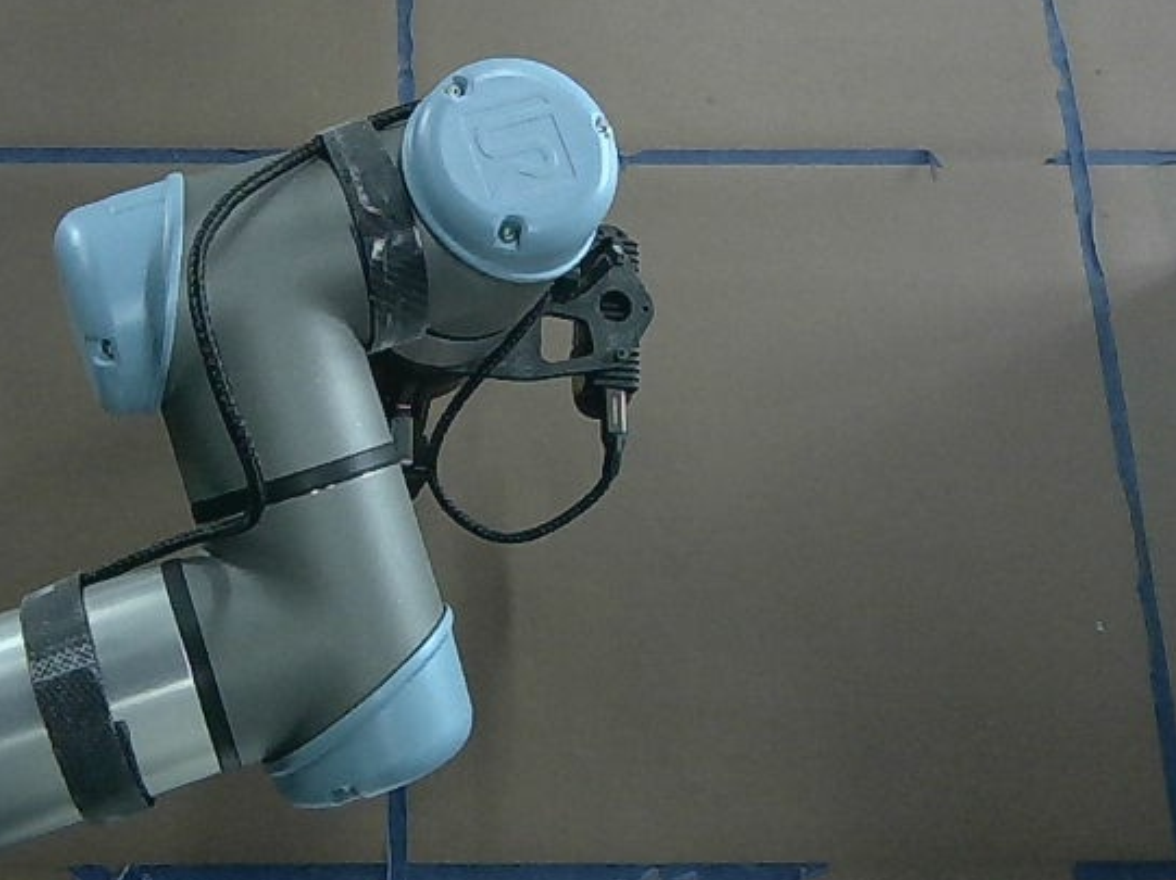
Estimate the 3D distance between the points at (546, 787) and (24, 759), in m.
0.36
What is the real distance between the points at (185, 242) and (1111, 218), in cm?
61.6
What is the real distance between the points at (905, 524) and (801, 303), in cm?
13.6
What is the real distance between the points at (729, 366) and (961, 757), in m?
0.24
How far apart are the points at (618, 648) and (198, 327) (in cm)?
37.8
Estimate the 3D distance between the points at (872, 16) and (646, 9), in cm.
13.9
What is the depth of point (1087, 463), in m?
0.83
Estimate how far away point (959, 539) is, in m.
0.82
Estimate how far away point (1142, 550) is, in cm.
82.0
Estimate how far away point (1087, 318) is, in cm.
86.3
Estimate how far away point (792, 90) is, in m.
0.92
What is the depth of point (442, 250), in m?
0.53
